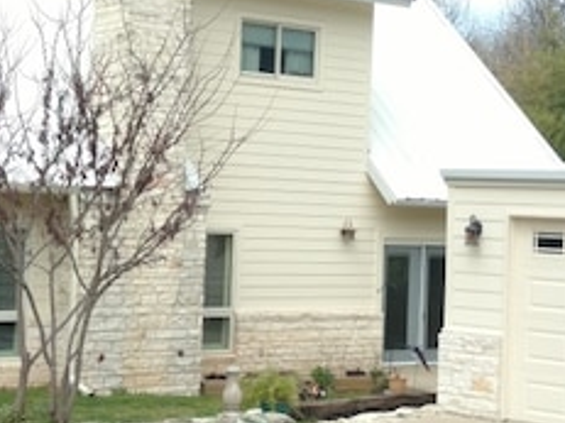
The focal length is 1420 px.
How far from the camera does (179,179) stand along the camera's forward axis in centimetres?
1768

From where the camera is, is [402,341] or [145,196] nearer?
[145,196]

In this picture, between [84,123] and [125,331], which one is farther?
[125,331]

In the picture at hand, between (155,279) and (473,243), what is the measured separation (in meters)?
4.84

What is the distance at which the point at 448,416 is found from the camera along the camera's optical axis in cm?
1459

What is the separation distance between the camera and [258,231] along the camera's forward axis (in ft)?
63.9

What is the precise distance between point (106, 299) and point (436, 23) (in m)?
10.8

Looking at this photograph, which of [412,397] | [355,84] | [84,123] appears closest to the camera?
[84,123]

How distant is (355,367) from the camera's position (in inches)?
803

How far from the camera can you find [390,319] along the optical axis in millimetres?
21056

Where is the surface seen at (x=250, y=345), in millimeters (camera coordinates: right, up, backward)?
(-435, -1824, -19364)

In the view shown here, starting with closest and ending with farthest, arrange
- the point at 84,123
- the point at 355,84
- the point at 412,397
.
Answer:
1. the point at 84,123
2. the point at 412,397
3. the point at 355,84

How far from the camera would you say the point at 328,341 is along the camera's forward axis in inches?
794

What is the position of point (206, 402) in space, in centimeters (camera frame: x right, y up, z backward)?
(-90, -226, -1690)

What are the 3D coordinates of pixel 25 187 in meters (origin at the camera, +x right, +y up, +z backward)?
(-2.81, 0.27, -15.42)

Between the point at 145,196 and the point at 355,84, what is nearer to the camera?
the point at 145,196

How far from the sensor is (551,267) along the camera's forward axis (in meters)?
14.1

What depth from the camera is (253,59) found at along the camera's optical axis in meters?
19.5

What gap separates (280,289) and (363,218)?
70.3 inches

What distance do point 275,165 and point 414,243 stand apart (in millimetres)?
2837

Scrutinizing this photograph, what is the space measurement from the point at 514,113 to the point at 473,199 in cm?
943

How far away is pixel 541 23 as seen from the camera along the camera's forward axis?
45.4 metres

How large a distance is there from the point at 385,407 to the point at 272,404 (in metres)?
2.18
